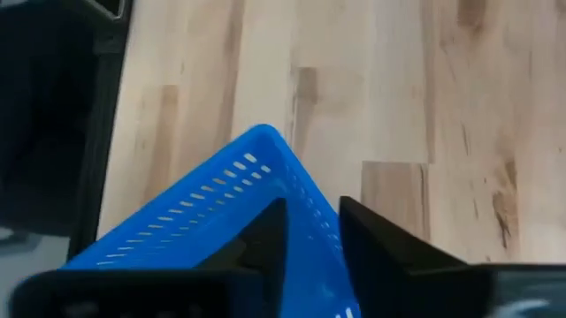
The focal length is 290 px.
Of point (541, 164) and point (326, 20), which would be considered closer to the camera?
point (541, 164)

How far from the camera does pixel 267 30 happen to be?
0.719 feet

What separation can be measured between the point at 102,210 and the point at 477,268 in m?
0.24

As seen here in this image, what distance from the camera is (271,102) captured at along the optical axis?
0.21 meters

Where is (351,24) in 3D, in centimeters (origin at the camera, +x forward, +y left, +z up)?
(20.8, -4.5, 9.8)

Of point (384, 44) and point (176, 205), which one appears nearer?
point (176, 205)

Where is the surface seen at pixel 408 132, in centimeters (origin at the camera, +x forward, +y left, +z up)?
(18.8, -7.7, 1.7)

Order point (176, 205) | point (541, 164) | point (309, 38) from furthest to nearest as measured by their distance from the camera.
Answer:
point (309, 38) > point (541, 164) > point (176, 205)

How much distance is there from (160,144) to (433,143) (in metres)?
0.19

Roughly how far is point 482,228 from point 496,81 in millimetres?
94

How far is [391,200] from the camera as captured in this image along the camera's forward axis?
0.18 m

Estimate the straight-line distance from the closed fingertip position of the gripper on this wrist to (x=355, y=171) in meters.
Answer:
0.09

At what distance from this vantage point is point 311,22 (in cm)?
21.4

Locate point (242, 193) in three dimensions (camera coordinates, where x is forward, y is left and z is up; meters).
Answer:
(0.176, 0.029, -0.021)

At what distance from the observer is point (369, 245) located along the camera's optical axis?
0.246 feet

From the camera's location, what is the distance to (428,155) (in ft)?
0.60

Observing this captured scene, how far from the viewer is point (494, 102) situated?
0.18 m

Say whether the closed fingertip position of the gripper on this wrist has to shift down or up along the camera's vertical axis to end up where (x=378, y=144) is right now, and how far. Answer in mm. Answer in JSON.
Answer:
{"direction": "up", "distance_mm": 28}

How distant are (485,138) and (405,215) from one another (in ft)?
0.23

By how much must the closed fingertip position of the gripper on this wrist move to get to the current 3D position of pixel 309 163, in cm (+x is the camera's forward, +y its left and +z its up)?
(8.6, -0.3, 1.5)

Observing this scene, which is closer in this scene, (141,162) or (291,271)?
(291,271)

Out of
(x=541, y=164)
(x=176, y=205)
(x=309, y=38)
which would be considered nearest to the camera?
(x=176, y=205)

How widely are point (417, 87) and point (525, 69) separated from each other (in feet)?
0.22

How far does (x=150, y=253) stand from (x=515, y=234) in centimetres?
21.5

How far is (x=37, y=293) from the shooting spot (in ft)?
0.12

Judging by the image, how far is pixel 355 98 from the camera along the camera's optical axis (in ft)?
0.65

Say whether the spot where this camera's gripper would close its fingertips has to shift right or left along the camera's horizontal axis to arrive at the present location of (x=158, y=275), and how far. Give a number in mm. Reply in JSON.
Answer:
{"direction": "left", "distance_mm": 27}
